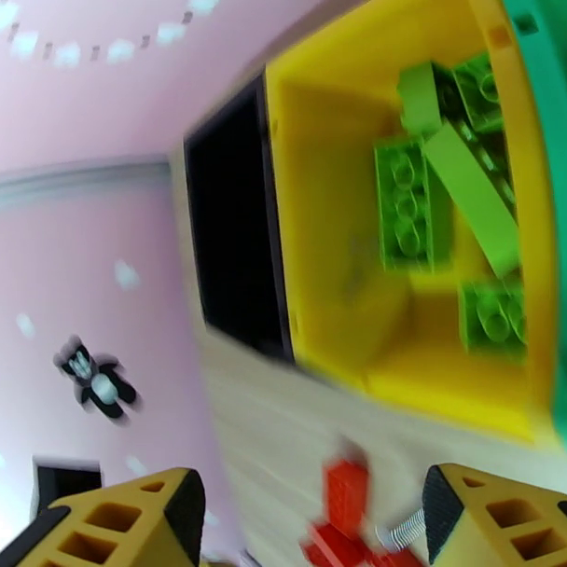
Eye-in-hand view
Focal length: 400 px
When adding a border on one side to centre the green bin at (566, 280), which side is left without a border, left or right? Left
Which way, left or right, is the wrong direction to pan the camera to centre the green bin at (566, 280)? Left
